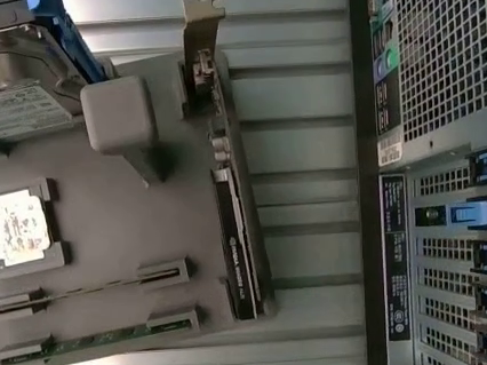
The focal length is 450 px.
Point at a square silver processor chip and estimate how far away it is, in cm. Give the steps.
Position in the image: (13, 217)
Opposite edges: (8, 194), (23, 262)
Size in the image = sqrt((23 - 8)**2 + (262 - 194)**2) = 70 px
Real size ~ 4.9 cm
Depth = focal length * real size / size in the image = 450 * 4.9 / 70 = 31.5 cm
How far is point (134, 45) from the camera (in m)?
0.333
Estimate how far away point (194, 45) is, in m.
0.239
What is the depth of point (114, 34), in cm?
33.2
